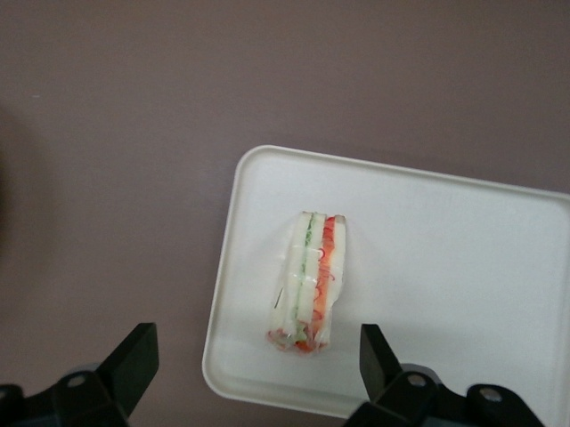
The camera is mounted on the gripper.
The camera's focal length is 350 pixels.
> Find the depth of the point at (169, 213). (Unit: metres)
Somewhere near 0.375 metres.
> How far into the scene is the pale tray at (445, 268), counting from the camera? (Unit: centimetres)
Estimated at 36.6 centimetres.
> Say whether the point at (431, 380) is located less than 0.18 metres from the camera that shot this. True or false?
True.
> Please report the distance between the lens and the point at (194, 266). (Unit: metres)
Close to 0.371 metres.
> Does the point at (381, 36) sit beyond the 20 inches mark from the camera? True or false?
False.
